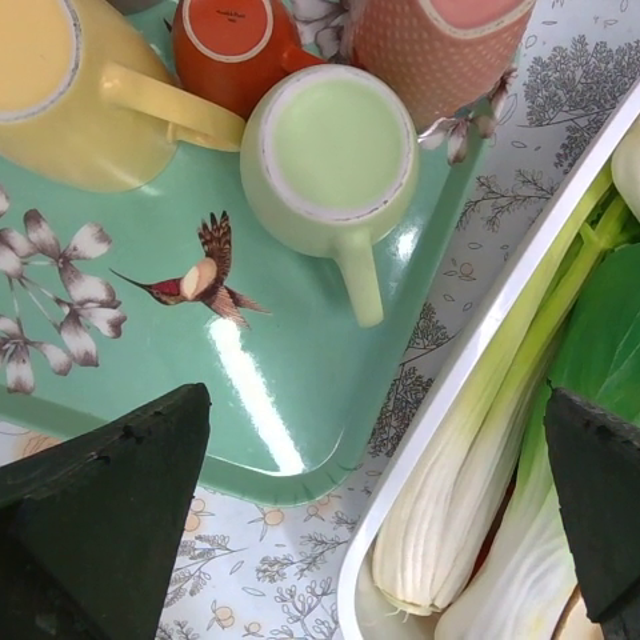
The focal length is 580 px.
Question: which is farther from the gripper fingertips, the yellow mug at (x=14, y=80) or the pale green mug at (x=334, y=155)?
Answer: yellow mug

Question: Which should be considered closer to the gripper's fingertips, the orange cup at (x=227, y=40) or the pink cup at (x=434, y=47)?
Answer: pink cup

